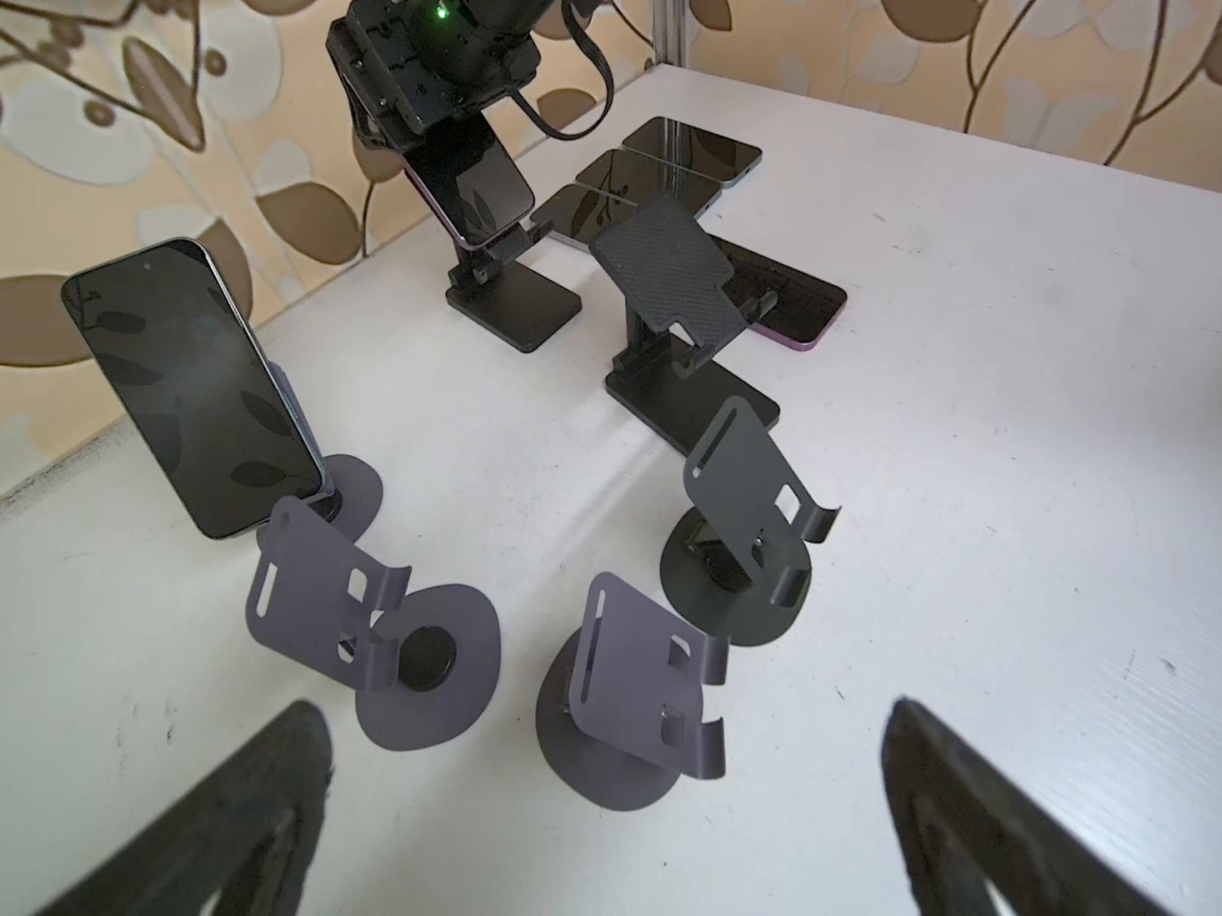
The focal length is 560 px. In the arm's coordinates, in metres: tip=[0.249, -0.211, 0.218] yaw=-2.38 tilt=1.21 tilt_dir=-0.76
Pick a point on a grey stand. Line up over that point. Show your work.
Grey stand: pixel (637, 696)
Where the gripper would land: (661, 877)
Gap right in the picture ≈ -0.003 m
Gap up in the picture ≈ 0.050 m
Picture right, in the arm's axes = (cos(yaw), sin(yaw)) = (cos(-2.38), sin(-2.38)) = (-0.724, -0.690)
Picture up, in the arm's axes = (-sin(yaw), cos(yaw)) = (0.690, -0.724)
Move = gap right × picture right + gap up × picture up = -0.003 × (-0.724, -0.690) + 0.050 × (0.690, -0.724) = (0.037, -0.034) m
New position = tip + move = (0.249, -0.211) + (0.037, -0.034) = (0.286, -0.245) m
Distance to move = √(0.037² + (-0.034)²) = 0.050 m
Already lined up (within 0.02 m)? 0.050 ≥ 0.02, so no
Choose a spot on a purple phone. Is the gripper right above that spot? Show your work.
Purple phone: pixel (481, 179)
Where the gripper would land: (661, 877)
Gap right in the picture ≈ -0.099 m
Gap up in the picture ≈ 0.366 m
Picture right, in the arm's axes = (cos(yaw), sin(yaw)) = (cos(-2.38), sin(-2.38)) = (-0.724, -0.690)
Picture up, in the arm's axes = (-sin(yaw), cos(yaw)) = (0.690, -0.724)
Move = gap right × picture right + gap up × picture up = -0.099 × (-0.724, -0.690) + 0.366 × (0.690, -0.724) = (0.324, -0.197) m
New position = tip + move = (0.249, -0.211) + (0.324, -0.197) = (0.573, -0.408) m
Distance to move = √(0.324² + (-0.197)²) = 0.379 m
Lined up (within 0.02 m)? 0.379 ≥ 0.02, so no
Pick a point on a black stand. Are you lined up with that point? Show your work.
Black stand: pixel (514, 310)
Where the gripper would land: (661, 877)
Gap right in the picture ≈ -0.098 m
Gap up in the picture ≈ 0.361 m
Picture right, in the arm's axes = (cos(yaw), sin(yaw)) = (cos(-2.38), sin(-2.38)) = (-0.724, -0.690)
Picture up, in the arm's axes = (-sin(yaw), cos(yaw)) = (0.690, -0.724)
Move = gap right × picture right + gap up × picture up = -0.098 × (-0.724, -0.690) + 0.361 × (0.690, -0.724) = (0.320, -0.194) m
New position = tip + move = (0.249, -0.211) + (0.320, -0.194) = (0.569, -0.405) m
Distance to move = √(0.320² + (-0.194)²) = 0.374 m
Lined up (within 0.02 m)? 0.374 ≥ 0.02, so no
